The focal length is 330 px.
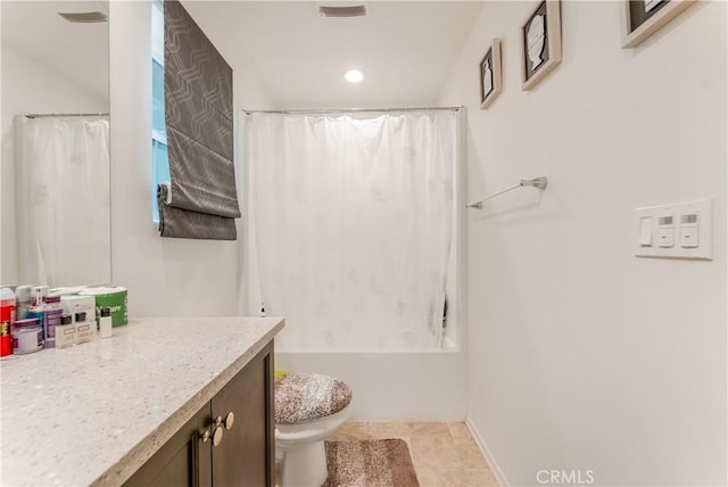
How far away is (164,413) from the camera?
0.49 m

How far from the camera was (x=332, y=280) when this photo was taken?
209cm

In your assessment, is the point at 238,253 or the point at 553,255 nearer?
the point at 553,255

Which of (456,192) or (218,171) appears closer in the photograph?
(218,171)

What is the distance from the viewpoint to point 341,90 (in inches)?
103

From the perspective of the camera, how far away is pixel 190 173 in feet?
4.51

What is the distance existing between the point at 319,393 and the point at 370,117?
5.34 ft

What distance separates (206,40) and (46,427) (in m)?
1.67

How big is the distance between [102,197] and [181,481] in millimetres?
901

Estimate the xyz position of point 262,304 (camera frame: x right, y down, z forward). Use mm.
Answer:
(-656, 392, 2107)

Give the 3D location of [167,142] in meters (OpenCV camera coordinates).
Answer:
(-0.74, -0.38, 1.24)

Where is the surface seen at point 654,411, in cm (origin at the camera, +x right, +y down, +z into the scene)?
(64, 37, 72)

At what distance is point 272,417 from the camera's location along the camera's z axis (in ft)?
3.32

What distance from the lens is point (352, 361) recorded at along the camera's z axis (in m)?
2.07

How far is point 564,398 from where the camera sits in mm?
1062

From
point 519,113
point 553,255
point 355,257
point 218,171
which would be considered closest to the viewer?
point 553,255

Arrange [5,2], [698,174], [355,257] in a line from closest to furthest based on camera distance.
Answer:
1. [698,174]
2. [5,2]
3. [355,257]

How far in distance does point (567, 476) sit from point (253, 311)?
1794 mm

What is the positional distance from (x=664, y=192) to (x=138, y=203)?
153 cm

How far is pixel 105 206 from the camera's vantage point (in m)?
1.05

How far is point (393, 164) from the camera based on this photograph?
208 centimetres

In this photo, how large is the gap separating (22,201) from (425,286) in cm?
181

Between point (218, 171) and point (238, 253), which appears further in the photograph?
point (238, 253)
